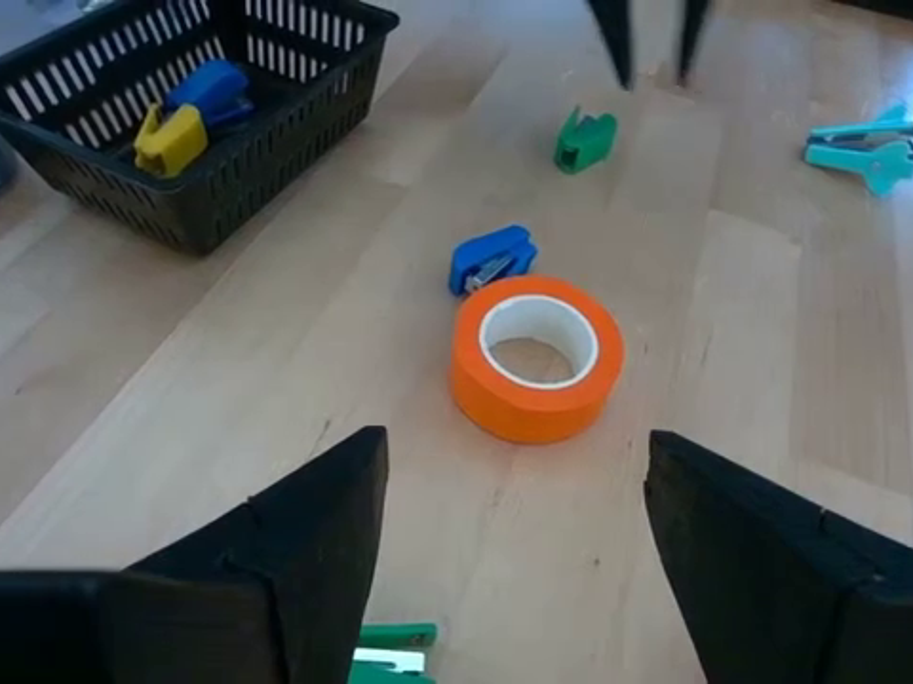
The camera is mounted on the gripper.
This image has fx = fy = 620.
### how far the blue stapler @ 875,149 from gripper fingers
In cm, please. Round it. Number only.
33

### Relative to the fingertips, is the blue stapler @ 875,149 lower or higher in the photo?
Higher

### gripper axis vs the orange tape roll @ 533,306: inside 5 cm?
Yes

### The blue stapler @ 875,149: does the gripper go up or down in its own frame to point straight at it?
up

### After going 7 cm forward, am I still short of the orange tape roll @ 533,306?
Yes

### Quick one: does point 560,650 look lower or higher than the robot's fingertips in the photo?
Lower

